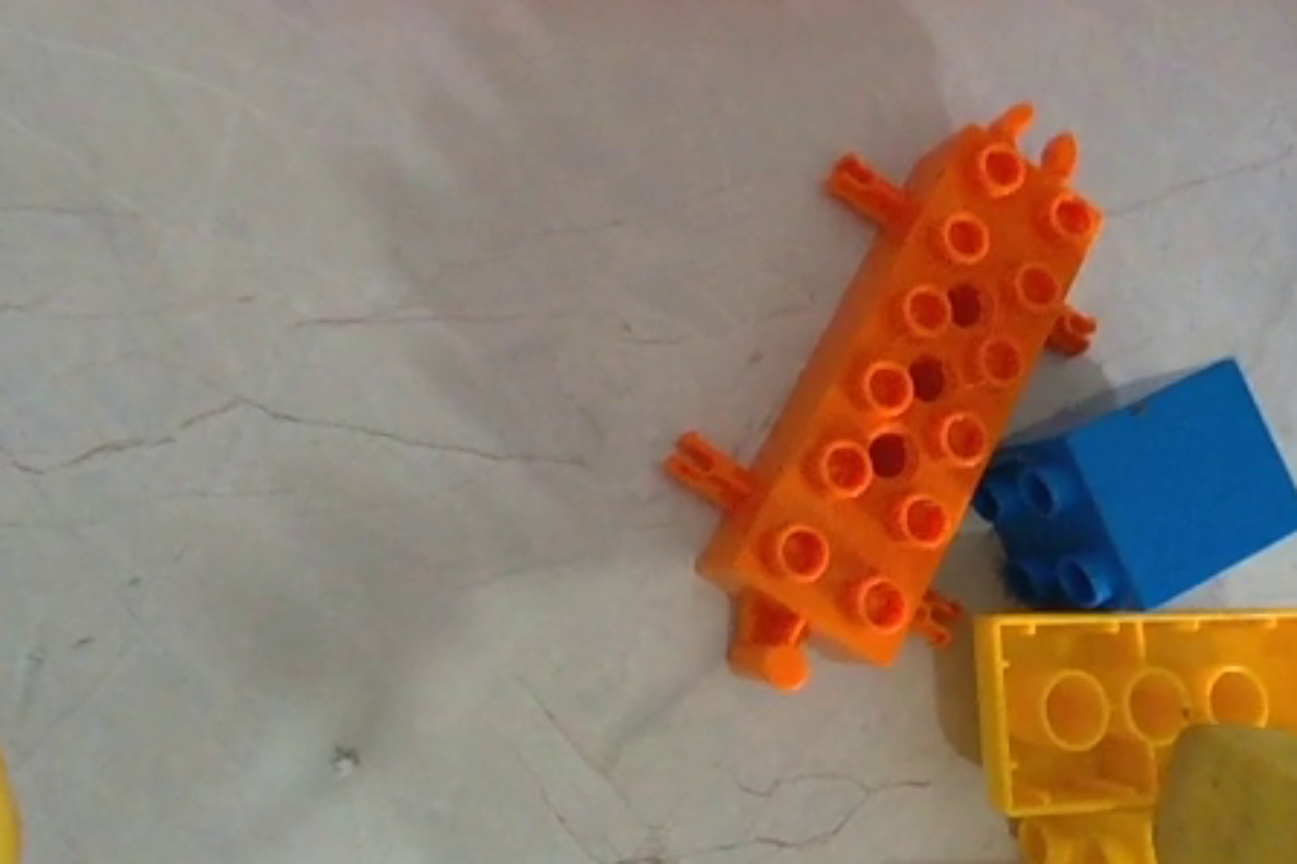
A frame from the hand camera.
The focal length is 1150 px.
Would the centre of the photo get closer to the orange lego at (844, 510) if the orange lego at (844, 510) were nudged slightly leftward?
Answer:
Yes.
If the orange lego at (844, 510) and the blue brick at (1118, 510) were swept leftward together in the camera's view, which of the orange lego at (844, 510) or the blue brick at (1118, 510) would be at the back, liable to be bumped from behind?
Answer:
The blue brick.
